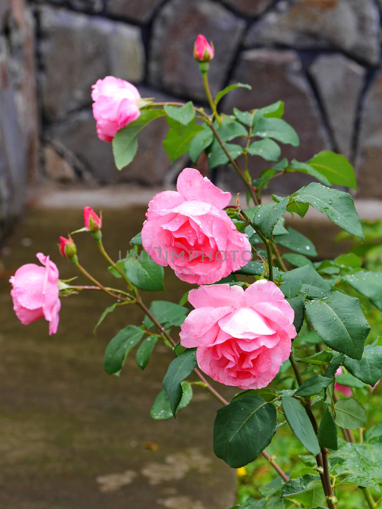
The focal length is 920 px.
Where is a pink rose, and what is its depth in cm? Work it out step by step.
Position in the image: (194, 231)
Edges: (167, 191), (224, 277)
Span in the image = √((224 - 167)² + (277 - 191)²) = 103 px
Real span ≈ 8.0 cm
Distance from the camera = focal length · real span / span in the image = 920 · 8.0 / 103 = 71.5 cm
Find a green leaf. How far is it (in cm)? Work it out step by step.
Position in the image: (243, 430)
Edges: (223, 459), (264, 399)
Span in the image = √((264 - 223)² + (459 - 399)²) = 73 px
Real span ≈ 5.9 cm
Distance from the camera = focal length · real span / span in the image = 920 · 5.9 / 73 = 74.4 cm
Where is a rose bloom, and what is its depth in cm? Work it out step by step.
Position in the image: (240, 332)
Edges: (189, 315), (290, 350)
Span in the image = √((290 - 189)² + (350 - 315)²) = 107 px
Real span ≈ 8.1 cm
Distance from the camera = focal length · real span / span in the image = 920 · 8.1 / 107 = 69.6 cm
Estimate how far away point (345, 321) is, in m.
0.713
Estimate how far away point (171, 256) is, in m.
0.718
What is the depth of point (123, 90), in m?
0.914
